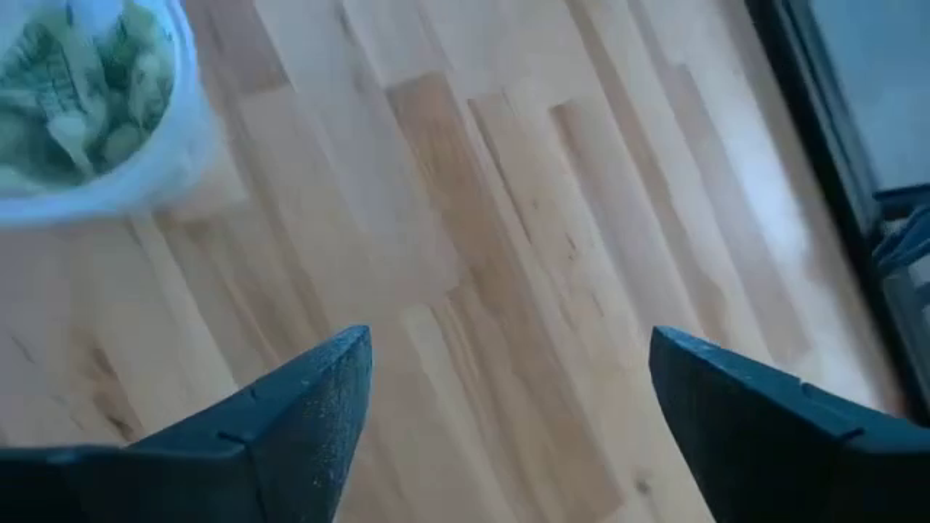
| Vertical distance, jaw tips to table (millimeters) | 158 |
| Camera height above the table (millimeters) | 261 |
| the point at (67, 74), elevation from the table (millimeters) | 48 |
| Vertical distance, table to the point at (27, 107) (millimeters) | 47 |
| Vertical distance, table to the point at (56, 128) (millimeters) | 48 |
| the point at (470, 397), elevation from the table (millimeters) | 0 |
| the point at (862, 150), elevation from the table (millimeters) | 18 |
